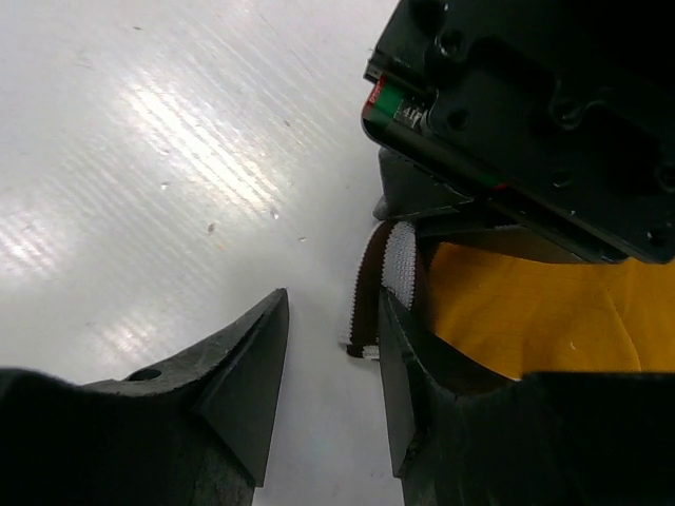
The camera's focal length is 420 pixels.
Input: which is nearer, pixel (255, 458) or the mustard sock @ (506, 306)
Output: pixel (255, 458)
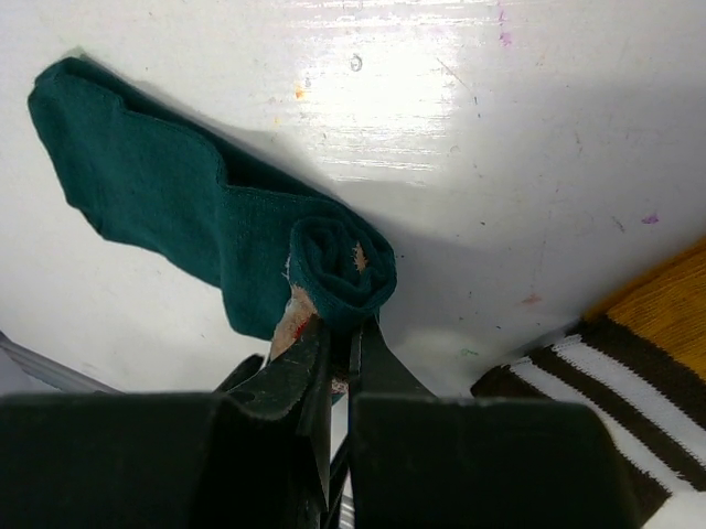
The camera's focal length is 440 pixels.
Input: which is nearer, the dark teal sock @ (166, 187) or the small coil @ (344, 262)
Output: the small coil
